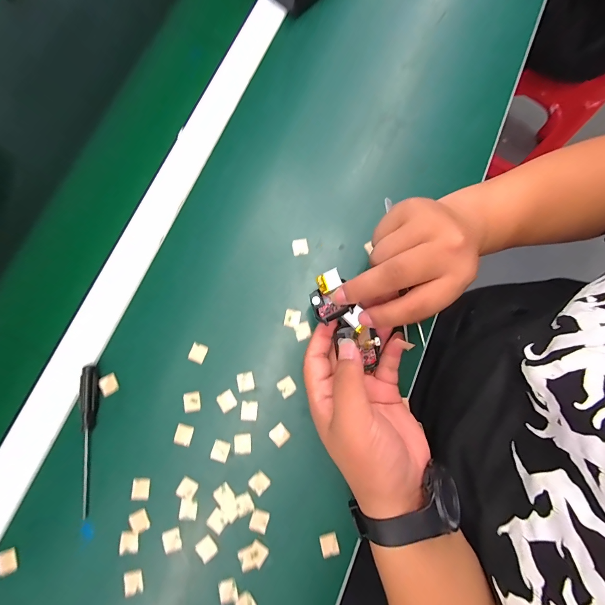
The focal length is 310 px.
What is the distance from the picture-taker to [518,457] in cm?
24.6

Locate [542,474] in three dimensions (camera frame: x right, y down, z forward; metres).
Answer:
(0.171, 0.122, 0.218)

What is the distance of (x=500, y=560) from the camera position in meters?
0.23

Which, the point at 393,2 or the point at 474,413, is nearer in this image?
the point at 474,413

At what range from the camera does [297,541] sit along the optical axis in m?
0.28

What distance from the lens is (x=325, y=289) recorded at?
0.910 ft

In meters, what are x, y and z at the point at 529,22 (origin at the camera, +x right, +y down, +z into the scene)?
(0.293, -0.360, 0.394)

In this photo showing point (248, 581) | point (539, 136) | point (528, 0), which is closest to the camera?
point (248, 581)

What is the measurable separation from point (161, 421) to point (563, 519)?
1.047 feet

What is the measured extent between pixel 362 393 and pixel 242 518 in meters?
0.18

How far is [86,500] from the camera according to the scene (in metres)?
0.28

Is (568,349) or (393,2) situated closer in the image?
(568,349)

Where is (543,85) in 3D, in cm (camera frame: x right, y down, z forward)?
(64.7, -58.2, 82.1)

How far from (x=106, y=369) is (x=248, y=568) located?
0.741 feet

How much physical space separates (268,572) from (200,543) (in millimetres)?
67

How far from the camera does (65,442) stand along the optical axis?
1.234 ft

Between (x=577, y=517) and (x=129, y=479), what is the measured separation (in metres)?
0.34

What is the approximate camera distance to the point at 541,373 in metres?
0.23

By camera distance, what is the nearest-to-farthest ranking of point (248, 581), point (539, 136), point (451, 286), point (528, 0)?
point (451, 286) → point (248, 581) → point (528, 0) → point (539, 136)

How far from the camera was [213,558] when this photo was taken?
0.28 meters

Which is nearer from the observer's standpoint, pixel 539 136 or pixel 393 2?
pixel 393 2

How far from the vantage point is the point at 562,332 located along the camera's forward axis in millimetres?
239

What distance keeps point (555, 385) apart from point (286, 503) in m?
0.24
